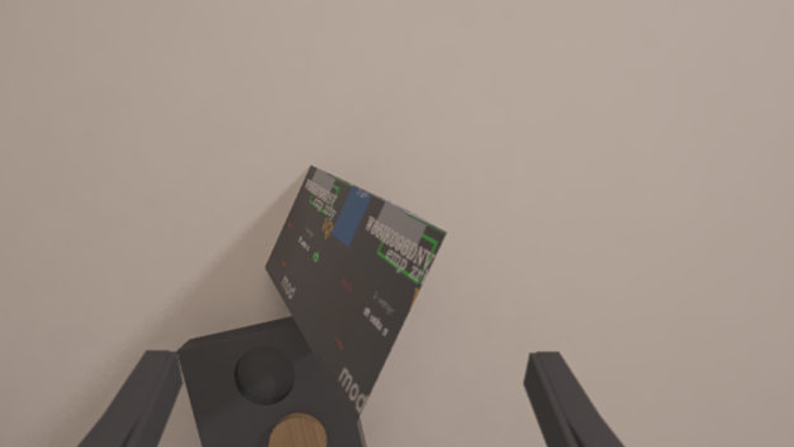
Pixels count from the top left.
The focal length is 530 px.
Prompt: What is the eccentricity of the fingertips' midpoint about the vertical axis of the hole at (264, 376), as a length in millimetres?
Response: 83

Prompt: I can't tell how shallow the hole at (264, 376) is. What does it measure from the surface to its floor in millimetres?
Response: 9

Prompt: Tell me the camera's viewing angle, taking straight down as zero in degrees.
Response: 6

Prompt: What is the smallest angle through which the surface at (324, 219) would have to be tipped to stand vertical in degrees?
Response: 22

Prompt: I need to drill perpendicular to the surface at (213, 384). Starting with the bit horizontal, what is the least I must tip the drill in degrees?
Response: 90

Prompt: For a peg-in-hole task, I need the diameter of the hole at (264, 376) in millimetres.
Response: 34

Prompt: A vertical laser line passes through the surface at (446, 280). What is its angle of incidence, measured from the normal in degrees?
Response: 0

